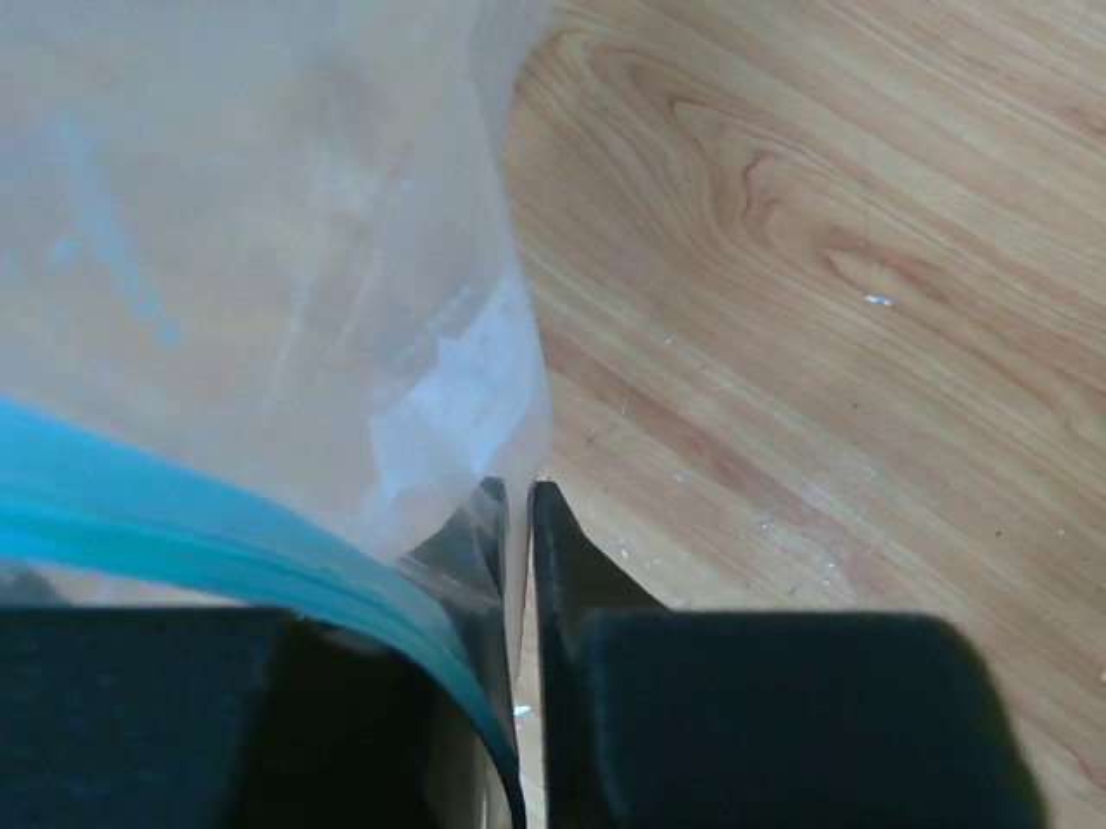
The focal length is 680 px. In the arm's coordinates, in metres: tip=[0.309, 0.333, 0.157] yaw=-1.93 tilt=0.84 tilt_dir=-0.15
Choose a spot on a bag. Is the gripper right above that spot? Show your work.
Bag: at (273, 375)
Spot straight below the gripper: (608, 440)
Offset right in the picture: about -0.161 m
Offset up in the picture: about 0.028 m
Picture right, in the arm's axes = (cos(yaw), sin(yaw)) = (cos(-1.93), sin(-1.93)) = (-0.352, -0.936)
Picture up, in the arm's axes = (-sin(yaw), cos(yaw)) = (0.936, -0.352)
Move = offset right * picture right + offset up * picture up = -0.161 * (-0.352, -0.936) + 0.028 * (0.936, -0.352) = (0.083, 0.141) m
Goal = tip + move = (0.309, 0.333) + (0.083, 0.141) = (0.392, 0.474) m
Length of the move = sqrt(0.083^2 + 0.141^2) = 0.164 m
Lined up (within 0.02 m)? 0.164 >= 0.02, so no
